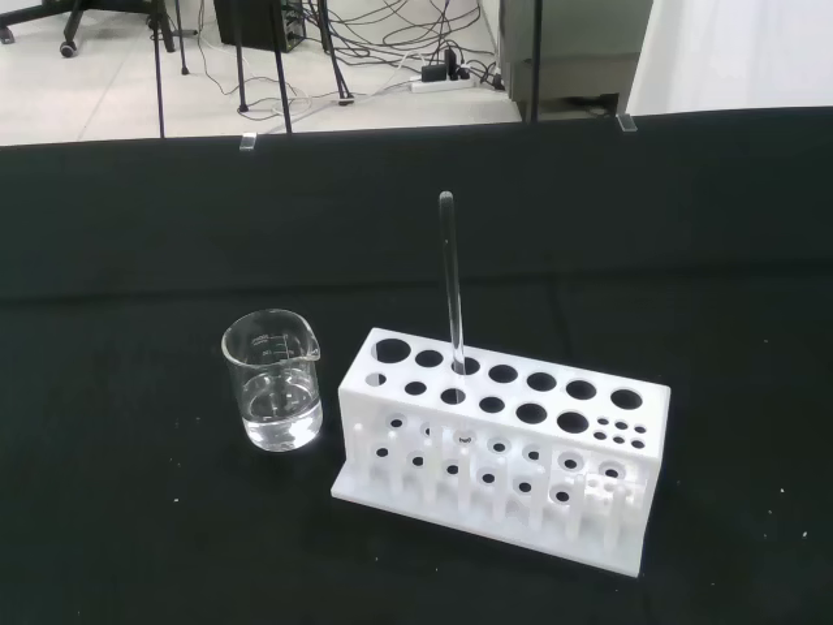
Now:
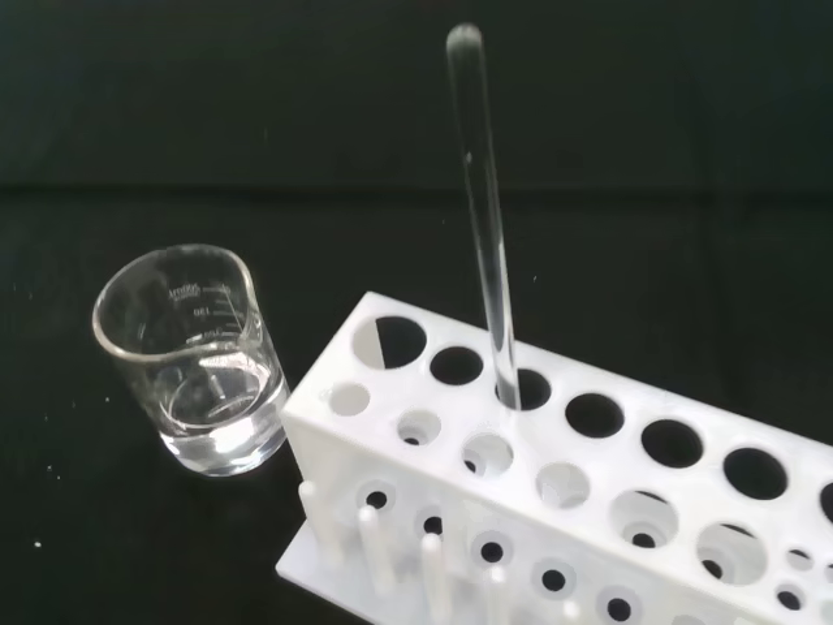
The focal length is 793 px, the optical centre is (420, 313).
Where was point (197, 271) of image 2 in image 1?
[275, 324]
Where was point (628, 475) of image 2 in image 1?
[522, 397]
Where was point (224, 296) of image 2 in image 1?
[284, 341]
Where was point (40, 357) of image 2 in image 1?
[146, 398]
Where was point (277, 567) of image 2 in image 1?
[331, 490]
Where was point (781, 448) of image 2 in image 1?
[592, 378]
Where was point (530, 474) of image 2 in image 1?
[475, 401]
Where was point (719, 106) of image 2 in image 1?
[554, 223]
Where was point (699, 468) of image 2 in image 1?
[555, 390]
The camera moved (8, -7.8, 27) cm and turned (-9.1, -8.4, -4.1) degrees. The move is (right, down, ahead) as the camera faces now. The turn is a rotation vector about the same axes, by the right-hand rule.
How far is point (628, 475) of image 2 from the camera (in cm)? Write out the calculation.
Match in image 1: (522, 397)
Lens distortion: small
Corrected for the turn = (522, 397) rotated by (9.1, 8.4, 4.1) degrees = (641, 283)
Parallax in y = 283 - 475 = -192 px
Pixels from centre = 283 - 313 = -30 px
Depth = (focal length * move down - pixels from centre * move ahead) / parallax = (793 * (-7.8) - (-30) * 27) / (-192) = (-6185.4 - (-810)) / (-192) = -5375.4 / (-192) = 28.0 cm
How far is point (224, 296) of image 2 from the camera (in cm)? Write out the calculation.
Match in image 1: (284, 341)
Lens distortion: small
Corrected for the turn = (284, 341) rotated by (9.1, 8.4, 4.1) degrees = (404, 209)
Parallax in x = 404 - 224 = 180 px
Pixels from centre = 404 - 420 = -16 px
Depth = (focal length * move right - pixels from centre * move ahead) / parallax = (793 * 8 - (-16) * 27) / 180 = (6344 - (-432)) / 180 = 6776 / 180 = 37.6 cm
